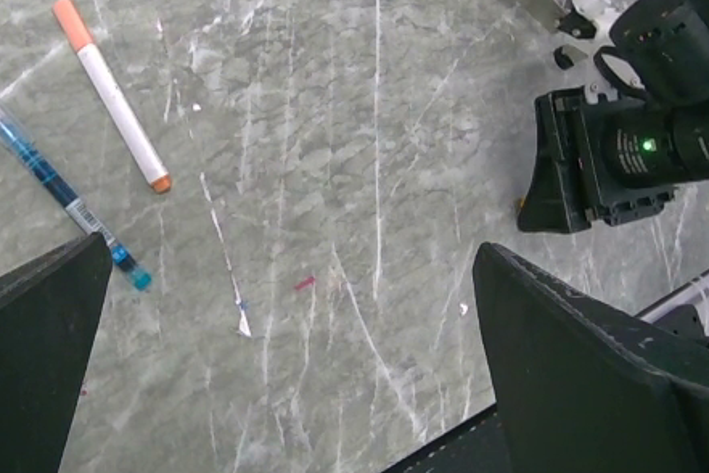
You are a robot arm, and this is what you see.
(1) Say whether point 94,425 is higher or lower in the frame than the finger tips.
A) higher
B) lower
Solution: B) lower
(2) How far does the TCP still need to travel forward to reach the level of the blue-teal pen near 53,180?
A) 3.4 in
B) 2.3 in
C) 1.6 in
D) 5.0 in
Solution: D) 5.0 in
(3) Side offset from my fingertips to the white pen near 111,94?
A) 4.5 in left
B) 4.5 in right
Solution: A) 4.5 in left
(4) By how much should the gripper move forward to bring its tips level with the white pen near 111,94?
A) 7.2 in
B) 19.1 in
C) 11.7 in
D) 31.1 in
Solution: A) 7.2 in
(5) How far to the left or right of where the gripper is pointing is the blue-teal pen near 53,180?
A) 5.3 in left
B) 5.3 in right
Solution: A) 5.3 in left
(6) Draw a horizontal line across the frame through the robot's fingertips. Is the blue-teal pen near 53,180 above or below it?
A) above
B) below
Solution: A) above
